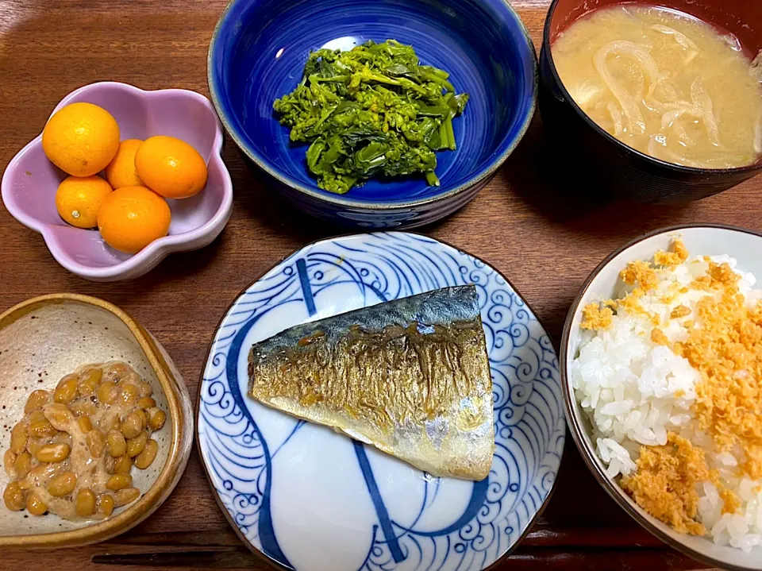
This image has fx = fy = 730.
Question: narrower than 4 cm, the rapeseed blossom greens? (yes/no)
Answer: no

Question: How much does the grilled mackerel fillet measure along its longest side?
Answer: 10.3 cm

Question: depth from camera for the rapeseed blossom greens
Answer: 34.4 cm

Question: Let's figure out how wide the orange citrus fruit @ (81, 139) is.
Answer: 3.4 cm

